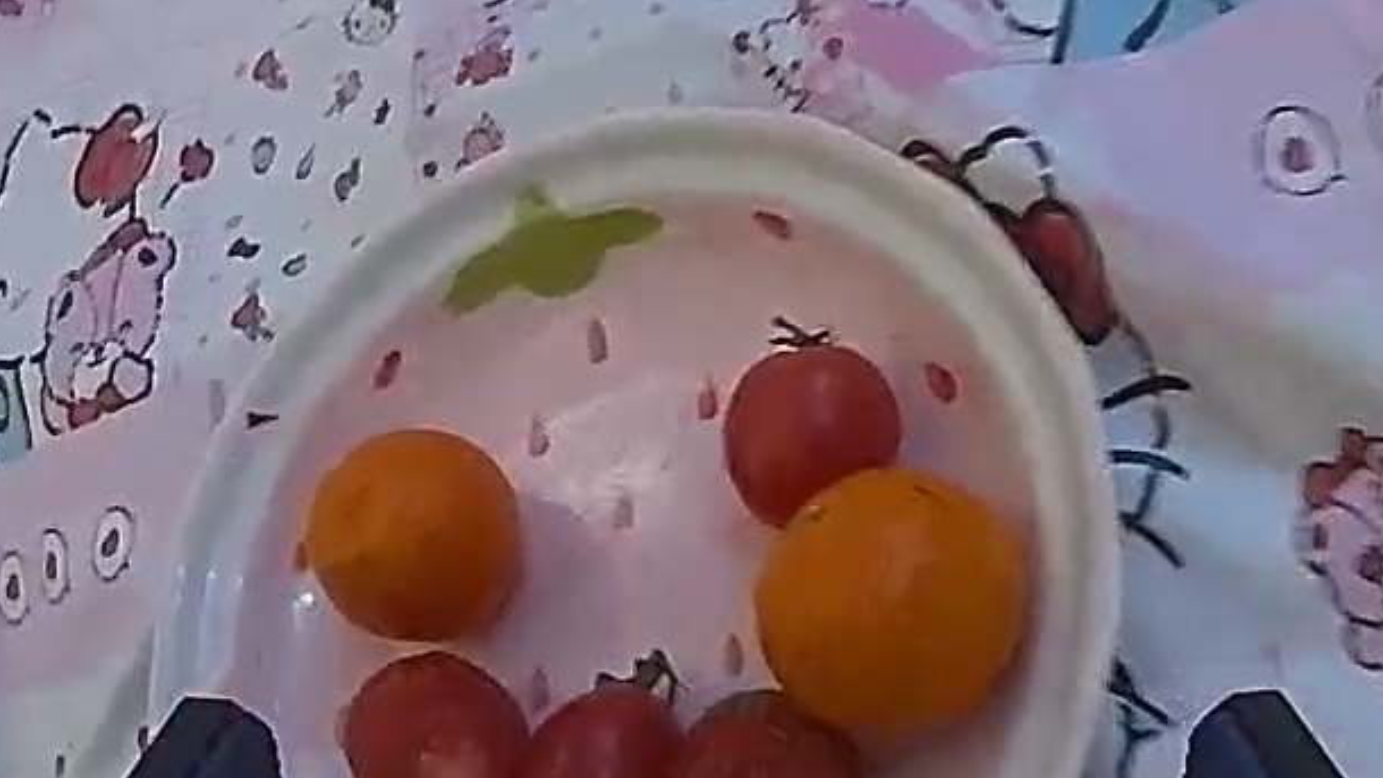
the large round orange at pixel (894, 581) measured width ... 4 cm
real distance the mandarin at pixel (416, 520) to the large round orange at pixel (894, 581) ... 10 cm
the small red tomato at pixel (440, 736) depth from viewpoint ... 24 cm
